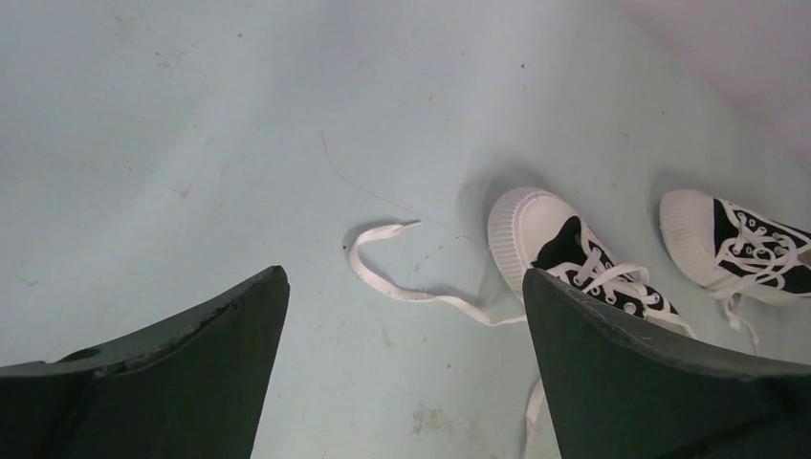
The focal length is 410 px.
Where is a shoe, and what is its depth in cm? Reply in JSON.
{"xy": [741, 253], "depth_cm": 43.3}
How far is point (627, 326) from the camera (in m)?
0.092
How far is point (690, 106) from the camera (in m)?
0.546
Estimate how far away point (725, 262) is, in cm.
43.1
